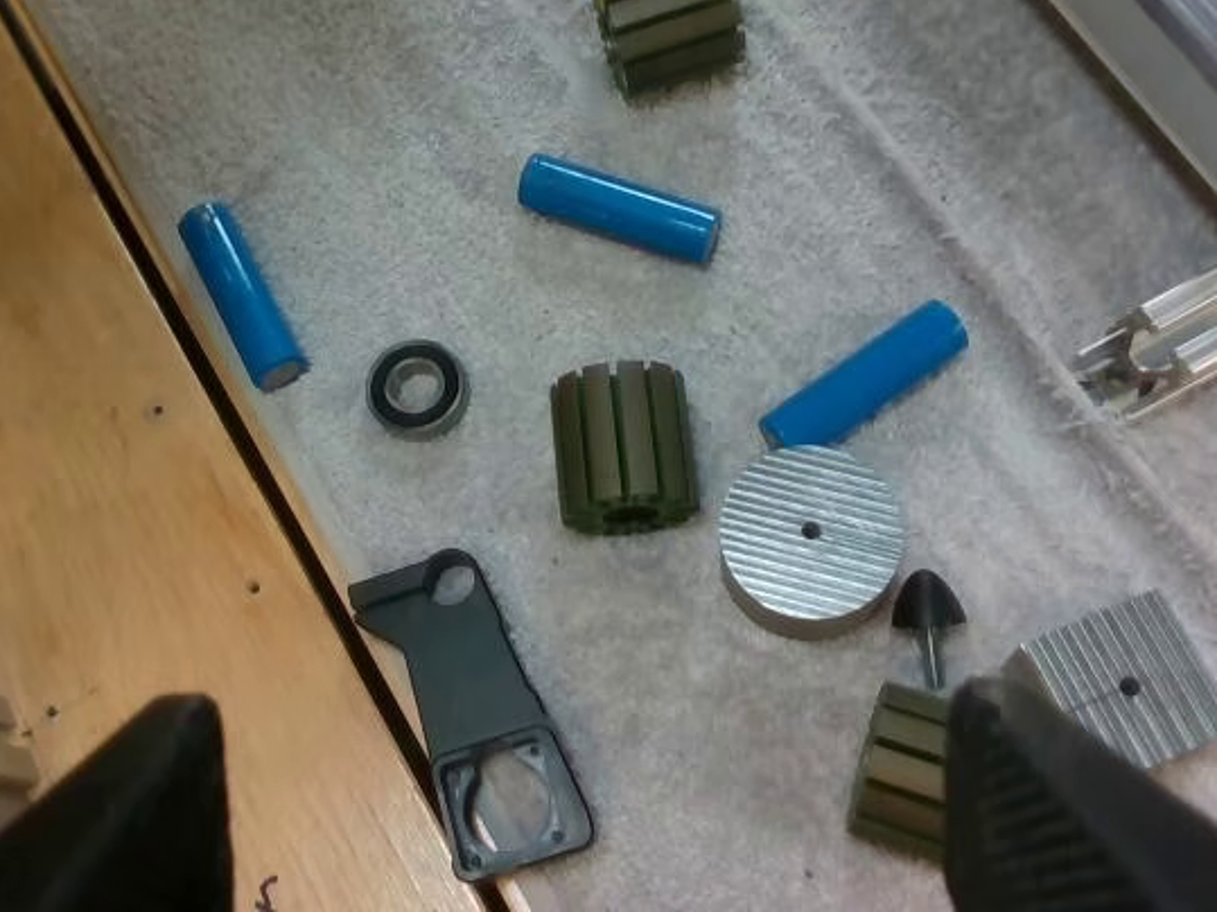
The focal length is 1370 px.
[request] If the robot picked up the round silver disc at (813, 533), which horizontal direction would it need to carry it to reach the black bracket at (432, 608)?
Options: left | right
[reply] left
[request] The round silver disc at (813, 533) stays where it is. Does the blue cylinder at (601, 202) need to be moved left or right to reach it?
Options: left | right
[reply] right
[request] Does the round silver disc at (813, 533) need to move down or up in the image so that it reaches the blue cylinder at (601, 202)?
Options: up | down
[reply] up
[request] Moving the blue cylinder at (601, 202) toward the black bracket at (432, 608): up or down, as seen in the picture?
Options: down | up
[reply] down
